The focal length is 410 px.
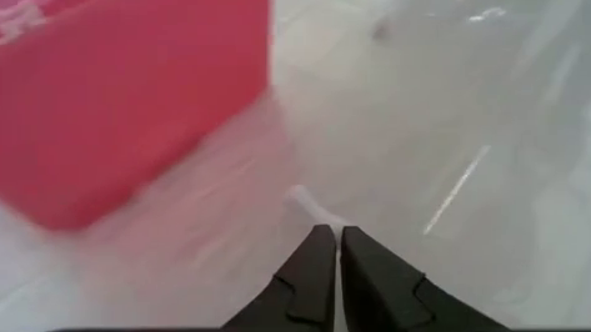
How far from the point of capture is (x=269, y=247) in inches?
4.93

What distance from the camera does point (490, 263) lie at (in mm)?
116

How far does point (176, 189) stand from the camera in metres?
0.14

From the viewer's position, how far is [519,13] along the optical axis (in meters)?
0.20

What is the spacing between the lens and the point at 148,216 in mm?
137

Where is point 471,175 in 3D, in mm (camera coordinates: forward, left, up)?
(137, -60, -3)

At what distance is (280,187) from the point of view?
14.1 cm

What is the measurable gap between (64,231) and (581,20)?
24.0 centimetres

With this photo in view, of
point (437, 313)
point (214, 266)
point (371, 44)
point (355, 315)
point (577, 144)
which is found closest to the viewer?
point (437, 313)

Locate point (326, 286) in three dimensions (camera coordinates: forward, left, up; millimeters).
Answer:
(71, -6, -21)

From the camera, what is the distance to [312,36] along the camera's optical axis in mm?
201

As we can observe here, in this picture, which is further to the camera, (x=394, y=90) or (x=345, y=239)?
(x=394, y=90)

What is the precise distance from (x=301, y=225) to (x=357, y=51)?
0.10 meters

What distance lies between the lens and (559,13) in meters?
0.20

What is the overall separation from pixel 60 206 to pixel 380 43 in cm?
15.0

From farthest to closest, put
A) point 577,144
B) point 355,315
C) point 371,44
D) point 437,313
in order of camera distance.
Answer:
point 371,44
point 577,144
point 355,315
point 437,313

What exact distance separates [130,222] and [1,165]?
0.143 feet

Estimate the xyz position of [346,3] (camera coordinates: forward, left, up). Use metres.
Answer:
(0.220, -0.028, 0.088)

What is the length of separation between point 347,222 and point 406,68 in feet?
0.28

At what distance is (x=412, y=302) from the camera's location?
6.5cm

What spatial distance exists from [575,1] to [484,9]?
0.152ft

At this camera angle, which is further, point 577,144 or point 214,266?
point 577,144

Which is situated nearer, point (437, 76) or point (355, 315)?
point (355, 315)
